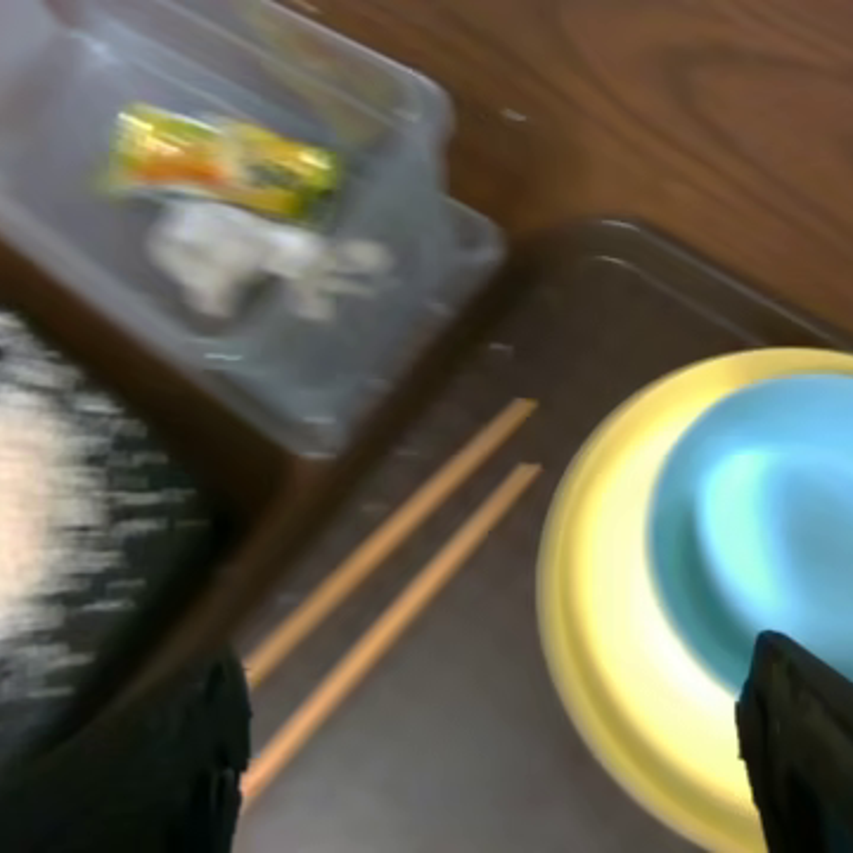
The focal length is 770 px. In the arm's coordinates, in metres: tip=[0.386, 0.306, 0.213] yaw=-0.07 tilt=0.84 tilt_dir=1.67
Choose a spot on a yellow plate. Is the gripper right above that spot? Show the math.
Yellow plate: pixel (648, 702)
Spot straight below the gripper: (588, 730)
Gap right in the image ≈ 0.022 m
Gap up in the image ≈ 0.010 m
Image right, in the arm's axes = (cos(yaw), sin(yaw)) = (cos(-0.07), sin(-0.07)) = (0.998, -0.070)
Image up, in the arm's axes = (-sin(yaw), cos(yaw)) = (0.070, 0.998)
Move = gap right · image right + gap up · image up = 0.022 · (0.998, -0.070) + 0.010 · (0.070, 0.998) = (0.023, 0.008) m
New position = tip + move = (0.386, 0.306) + (0.023, 0.008) = (0.409, 0.314) m
Distance to move = √(0.023² + 0.008²) = 0.024 m
Lined up (within 0.02 m)? 0.024 ≥ 0.02, so no
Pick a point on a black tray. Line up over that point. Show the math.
Black tray: pixel (449, 766)
Spot straight below the gripper: (588, 730)
Gap right in the image ≈ -0.054 m
Gap up in the image ≈ -0.013 m
Image right, in the arm's axes = (cos(yaw), sin(yaw)) = (cos(-0.07), sin(-0.07)) = (0.998, -0.070)
Image up, in the arm's axes = (-sin(yaw), cos(yaw)) = (0.070, 0.998)
Move = gap right · image right + gap up · image up = -0.054 · (0.998, -0.070) + (-0.013) · (0.070, 0.998) = (-0.055, -0.009) m
New position = tip + move = (0.386, 0.306) + (-0.055, -0.009) = (0.331, 0.297) m
Distance to move = √((-0.055)² + (-0.009)²) = 0.056 m
Lined up before moving (within 0.02 m)? 0.056 ≥ 0.02, so no
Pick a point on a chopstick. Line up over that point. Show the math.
Chopstick: pixel (380, 638)
Spot straight below the gripper: (588, 730)
Gap right in the image ≈ -0.082 m
Gap up in the image ≈ 0.034 m
Image right, in the arm's axes = (cos(yaw), sin(yaw)) = (cos(-0.07), sin(-0.07)) = (0.998, -0.070)
Image up, in the arm's axes = (-sin(yaw), cos(yaw)) = (0.070, 0.998)
Move = gap right · image right + gap up · image up = -0.082 · (0.998, -0.070) + 0.034 · (0.070, 0.998) = (-0.079, 0.040) m
New position = tip + move = (0.386, 0.306) + (-0.079, 0.040) = (0.307, 0.346) m
Distance to move = √((-0.079)² + 0.040²) = 0.089 m
Lined up before moving (within 0.02 m)? 0.089 ≥ 0.02, so no
